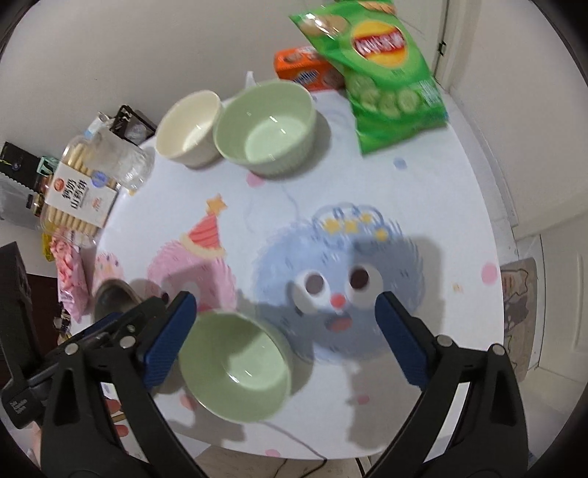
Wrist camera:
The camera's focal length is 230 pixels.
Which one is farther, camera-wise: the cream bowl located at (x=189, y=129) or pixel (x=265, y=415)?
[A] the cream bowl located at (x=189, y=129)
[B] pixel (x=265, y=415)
[A] the cream bowl located at (x=189, y=129)
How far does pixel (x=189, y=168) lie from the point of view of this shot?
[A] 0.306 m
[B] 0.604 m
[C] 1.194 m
[A] 0.306 m
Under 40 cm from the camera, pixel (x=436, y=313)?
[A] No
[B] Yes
[B] Yes
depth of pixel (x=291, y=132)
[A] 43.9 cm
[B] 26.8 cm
[B] 26.8 cm
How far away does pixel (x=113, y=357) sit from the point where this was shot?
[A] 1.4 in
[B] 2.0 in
[B] 2.0 in
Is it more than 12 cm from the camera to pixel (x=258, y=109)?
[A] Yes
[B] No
[A] Yes
